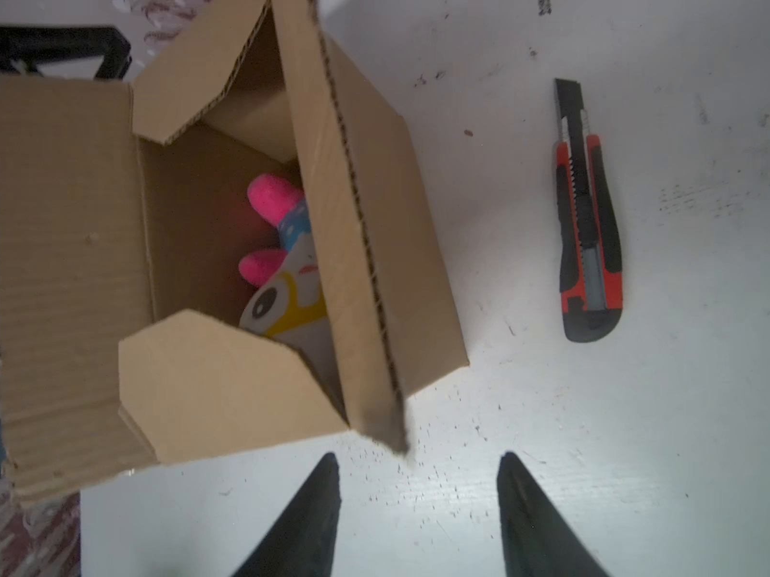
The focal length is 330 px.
Along where the gripper points, the separation between its tips and the plush toy is 10 centimeters.
The sideways correction needed to align the end effector with the plush toy is 7 centimeters to the left.
